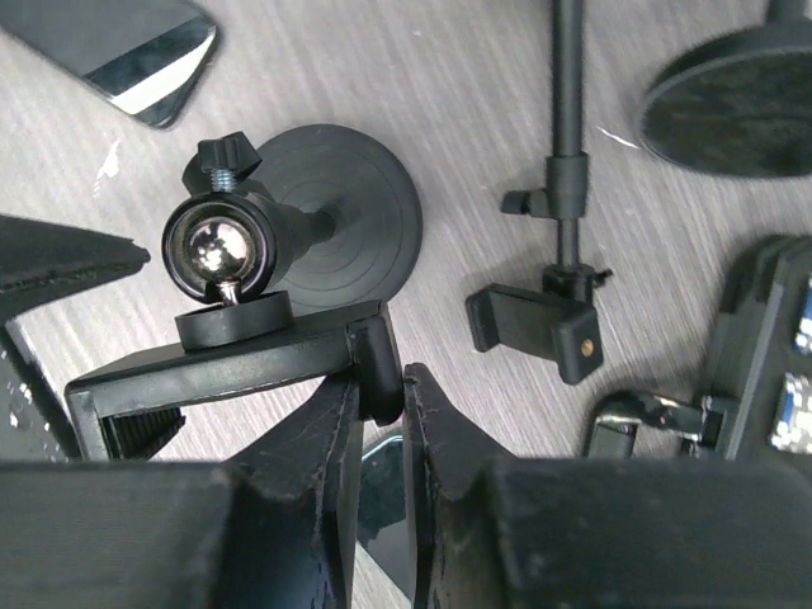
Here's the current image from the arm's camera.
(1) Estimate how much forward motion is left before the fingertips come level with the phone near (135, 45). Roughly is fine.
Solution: Still 22 cm.
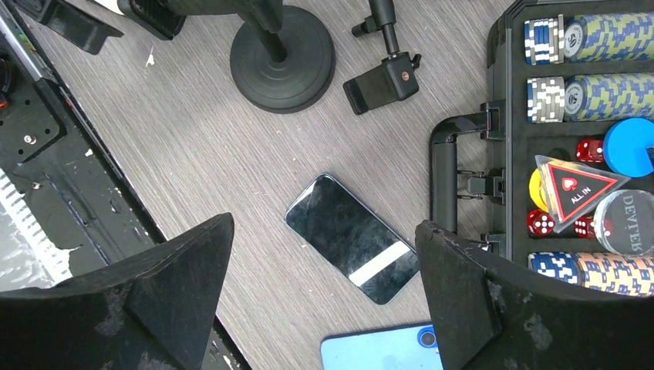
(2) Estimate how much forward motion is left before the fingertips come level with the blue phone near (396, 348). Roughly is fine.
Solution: Still 1 cm.
